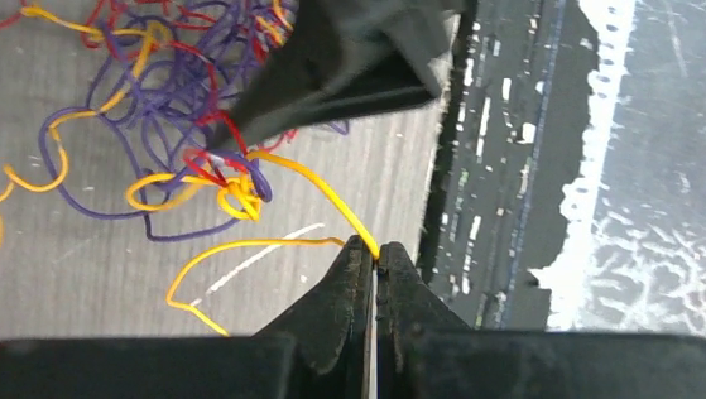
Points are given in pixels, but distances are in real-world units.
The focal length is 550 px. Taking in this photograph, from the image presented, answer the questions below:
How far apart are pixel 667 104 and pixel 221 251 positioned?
13.05 inches

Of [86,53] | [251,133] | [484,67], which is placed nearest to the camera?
[251,133]

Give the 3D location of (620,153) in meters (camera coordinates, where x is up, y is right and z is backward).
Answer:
(0.033, 0.190, -0.377)

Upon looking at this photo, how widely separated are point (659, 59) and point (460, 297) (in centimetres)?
22.3

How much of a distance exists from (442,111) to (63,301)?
213mm

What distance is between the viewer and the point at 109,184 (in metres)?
0.24

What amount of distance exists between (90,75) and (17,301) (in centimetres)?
10.1

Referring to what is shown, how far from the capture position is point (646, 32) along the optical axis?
363 mm

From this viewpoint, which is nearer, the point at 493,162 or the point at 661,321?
the point at 493,162

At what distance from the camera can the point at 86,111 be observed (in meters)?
0.23

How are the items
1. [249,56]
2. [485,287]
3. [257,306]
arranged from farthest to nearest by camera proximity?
[485,287] > [257,306] > [249,56]

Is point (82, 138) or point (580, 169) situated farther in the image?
point (580, 169)

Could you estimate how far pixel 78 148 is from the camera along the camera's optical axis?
23.7 cm

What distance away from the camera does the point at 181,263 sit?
26.6cm

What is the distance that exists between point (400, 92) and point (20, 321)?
0.633 feet

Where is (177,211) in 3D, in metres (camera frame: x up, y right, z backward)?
(-0.005, -0.082, -0.260)

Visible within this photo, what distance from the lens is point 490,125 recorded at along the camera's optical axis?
0.33m

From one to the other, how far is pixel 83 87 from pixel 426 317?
20.1 cm

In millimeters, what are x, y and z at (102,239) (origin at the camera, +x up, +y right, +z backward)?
(-18, -111, -249)

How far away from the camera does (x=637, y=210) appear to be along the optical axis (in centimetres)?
39.6

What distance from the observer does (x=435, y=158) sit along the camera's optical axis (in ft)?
1.04

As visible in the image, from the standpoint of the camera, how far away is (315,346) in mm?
78

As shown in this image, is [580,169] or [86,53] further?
[580,169]
